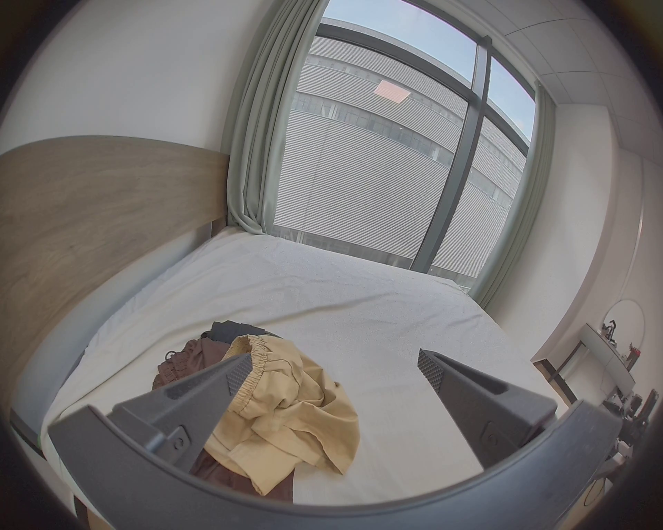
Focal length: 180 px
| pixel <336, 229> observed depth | 136.0 centimetres |
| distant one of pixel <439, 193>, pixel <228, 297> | pixel <439, 193> |
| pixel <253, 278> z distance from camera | 70.3 centimetres |
